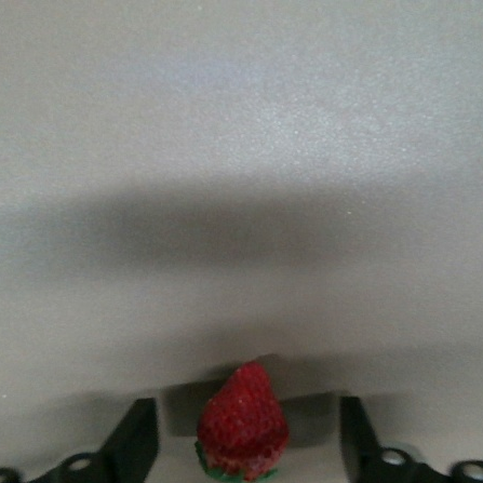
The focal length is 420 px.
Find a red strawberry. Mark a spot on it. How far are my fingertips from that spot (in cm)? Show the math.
Where the fingertips would meet: at (248, 413), depth ≈ 16.4 cm
Red strawberry: at (243, 427), depth ≈ 13.1 cm
Forward = object depth - fingertip depth = 13.1 - 16.4 = -3.3 cm
Right of the fingertips ≈ 0.1 cm
Down from the fingertips ≈ -0.7 cm
Straight-line distance = √(forward² + right² + down²) = √((-3.3)² + 0.1² + (-0.7)²) = 3.4 cm
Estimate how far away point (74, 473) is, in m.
0.107
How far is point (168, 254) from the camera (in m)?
0.141
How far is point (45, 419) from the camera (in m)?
0.153
